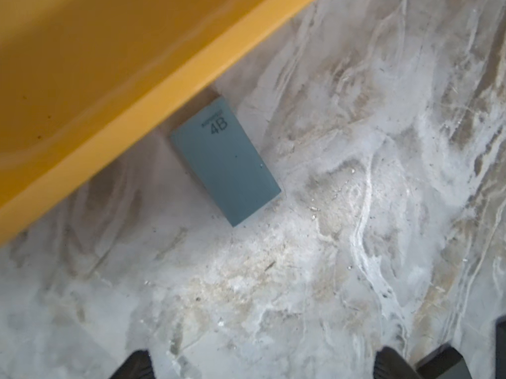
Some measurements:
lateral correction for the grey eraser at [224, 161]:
Left.
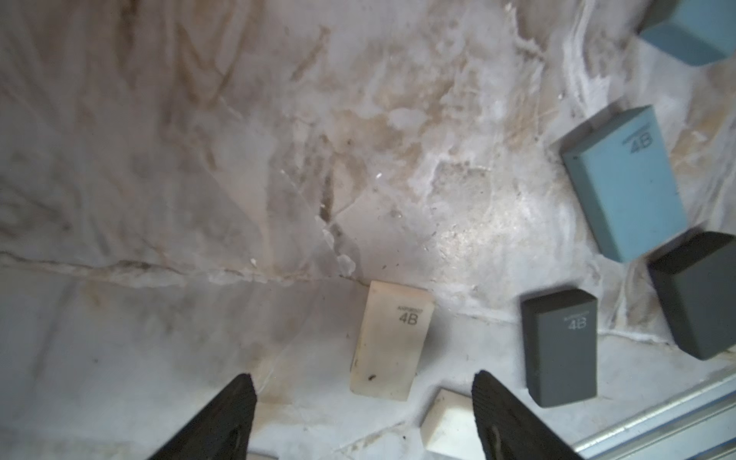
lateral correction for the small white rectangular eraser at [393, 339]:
Right.
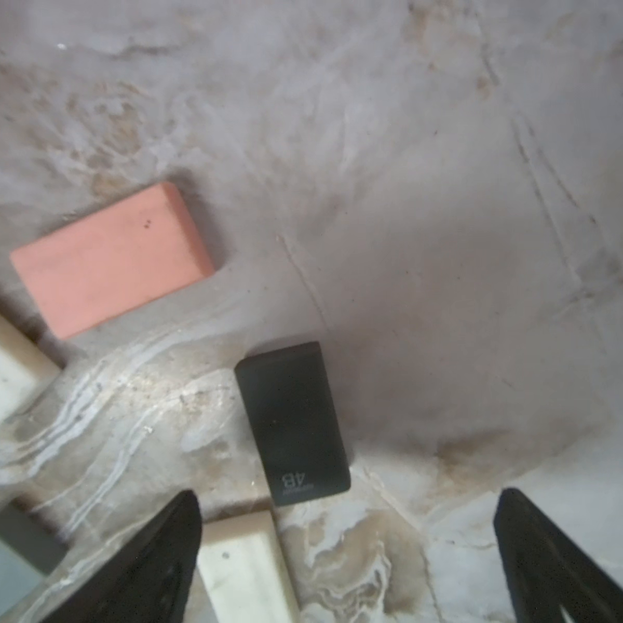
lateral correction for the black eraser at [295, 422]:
Left.
